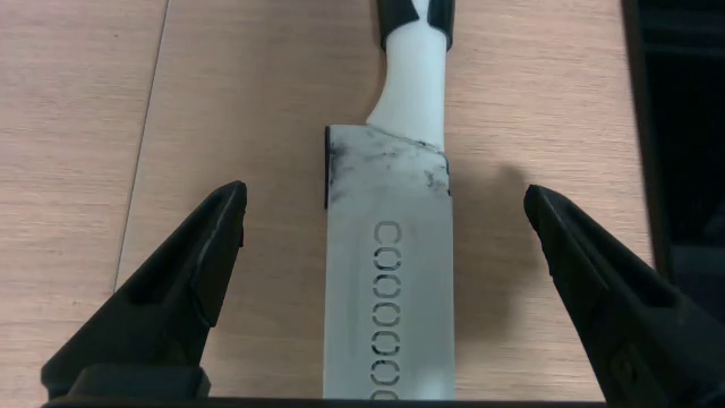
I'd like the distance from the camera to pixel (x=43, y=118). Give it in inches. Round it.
7 in
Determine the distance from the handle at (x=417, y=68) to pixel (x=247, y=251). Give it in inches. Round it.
4 in
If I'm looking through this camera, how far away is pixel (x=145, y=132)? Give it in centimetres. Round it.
17 cm
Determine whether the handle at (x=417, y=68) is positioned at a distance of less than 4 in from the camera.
no
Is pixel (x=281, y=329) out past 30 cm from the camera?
no
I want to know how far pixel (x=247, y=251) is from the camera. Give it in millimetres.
157 mm
